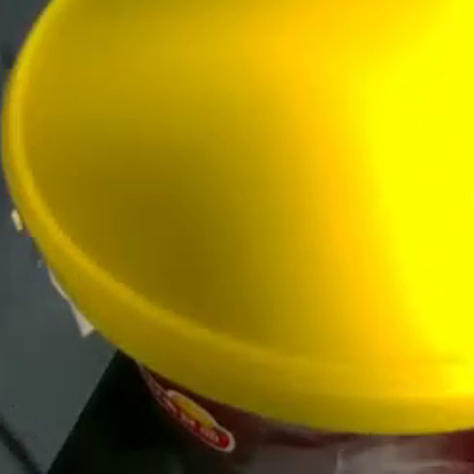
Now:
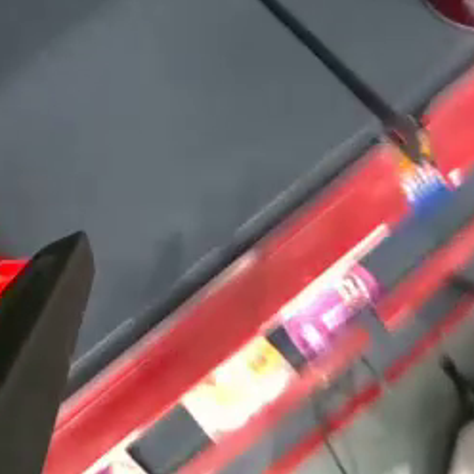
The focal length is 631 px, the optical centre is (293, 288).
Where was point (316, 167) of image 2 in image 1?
out of view
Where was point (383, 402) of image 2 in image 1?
out of view
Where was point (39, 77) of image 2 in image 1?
out of view
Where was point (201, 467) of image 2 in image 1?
out of view
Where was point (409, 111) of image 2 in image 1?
out of view
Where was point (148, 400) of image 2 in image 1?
out of view
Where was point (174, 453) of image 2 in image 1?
out of view
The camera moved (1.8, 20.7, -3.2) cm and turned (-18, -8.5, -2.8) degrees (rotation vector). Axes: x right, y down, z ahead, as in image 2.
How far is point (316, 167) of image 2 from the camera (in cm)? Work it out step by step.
Same point in image 1: out of view, so can't triangulate
Estimated depth ~ 27.0 cm
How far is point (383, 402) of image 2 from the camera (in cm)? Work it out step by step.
Same point in image 1: out of view, so can't triangulate
Estimated depth ~ 110.9 cm
